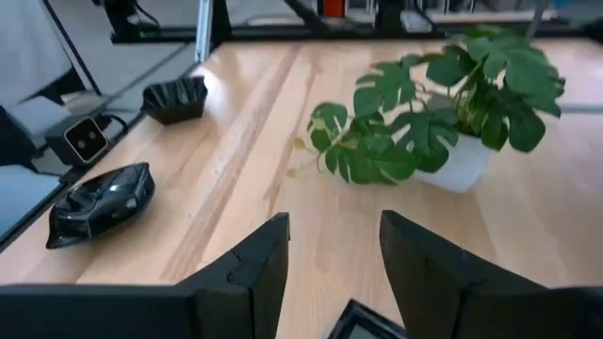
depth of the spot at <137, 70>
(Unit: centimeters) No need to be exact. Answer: 283 centimeters from the camera.
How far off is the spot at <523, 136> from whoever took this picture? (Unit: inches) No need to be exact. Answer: The camera is 8 inches from the spot at <523, 136>.
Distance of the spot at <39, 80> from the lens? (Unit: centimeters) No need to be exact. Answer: That's 200 centimeters.
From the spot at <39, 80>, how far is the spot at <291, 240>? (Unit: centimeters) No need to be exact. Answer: Approximately 254 centimeters.
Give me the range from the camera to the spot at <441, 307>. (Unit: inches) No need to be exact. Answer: Its depth is about 3 inches.
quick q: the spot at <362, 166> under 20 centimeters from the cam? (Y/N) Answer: N
